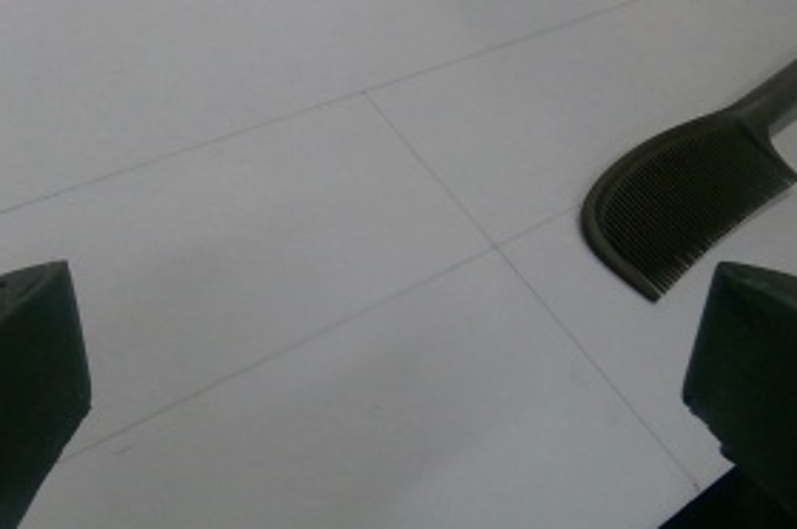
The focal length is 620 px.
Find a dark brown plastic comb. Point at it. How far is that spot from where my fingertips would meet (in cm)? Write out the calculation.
Where the fingertips would meet: at (374, 314), depth ≈ 10.8 cm
Dark brown plastic comb: at (701, 177), depth ≈ 25.6 cm
Ahead = object depth - fingertip depth = 25.6 - 10.8 = 14.8 cm
Right of the fingertips ≈ 14.3 cm
Down from the fingertips ≈ -6.4 cm
Total distance = sqrt(ahead^2 + right^2 + down^2) = sqrt(14.8^2 + 14.3^2 + (-6.4)^2) = 21.6 cm
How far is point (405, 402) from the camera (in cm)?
19.8
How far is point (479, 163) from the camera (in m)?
0.253
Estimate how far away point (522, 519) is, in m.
0.184
